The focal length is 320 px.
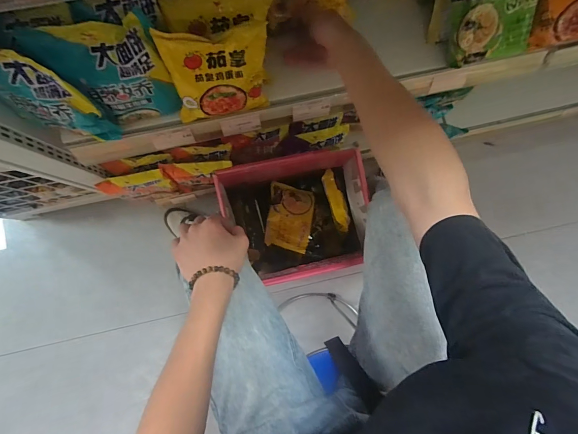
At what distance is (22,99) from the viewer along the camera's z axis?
17.07 inches

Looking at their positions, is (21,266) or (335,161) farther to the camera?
(21,266)

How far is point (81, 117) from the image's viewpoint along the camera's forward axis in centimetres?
45.8

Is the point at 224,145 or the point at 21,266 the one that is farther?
the point at 21,266

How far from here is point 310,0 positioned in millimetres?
528

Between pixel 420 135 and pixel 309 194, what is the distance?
18.85 inches

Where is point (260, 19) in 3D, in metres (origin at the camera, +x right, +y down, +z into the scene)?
(-0.041, -0.280, 0.456)

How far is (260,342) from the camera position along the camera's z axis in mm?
484

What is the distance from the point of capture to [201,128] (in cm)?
56.2

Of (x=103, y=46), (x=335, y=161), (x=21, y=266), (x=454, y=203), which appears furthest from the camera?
(x=21, y=266)

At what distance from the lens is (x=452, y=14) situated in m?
0.53

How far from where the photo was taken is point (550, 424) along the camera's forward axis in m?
0.19

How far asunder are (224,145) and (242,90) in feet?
0.94

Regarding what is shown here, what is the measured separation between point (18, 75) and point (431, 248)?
1.689ft

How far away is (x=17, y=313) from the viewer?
3.163ft

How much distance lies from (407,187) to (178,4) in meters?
0.37

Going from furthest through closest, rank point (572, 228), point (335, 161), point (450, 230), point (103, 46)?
point (572, 228) → point (335, 161) → point (103, 46) → point (450, 230)

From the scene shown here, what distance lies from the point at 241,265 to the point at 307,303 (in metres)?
0.60

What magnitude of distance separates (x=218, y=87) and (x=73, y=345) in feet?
3.20

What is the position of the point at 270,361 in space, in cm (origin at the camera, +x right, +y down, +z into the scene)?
(-2.7, 21.6, 48.3)

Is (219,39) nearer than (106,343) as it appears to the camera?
Yes

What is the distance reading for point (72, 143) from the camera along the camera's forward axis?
1.773 ft

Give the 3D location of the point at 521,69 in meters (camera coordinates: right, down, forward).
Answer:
(0.950, -0.603, 1.316)
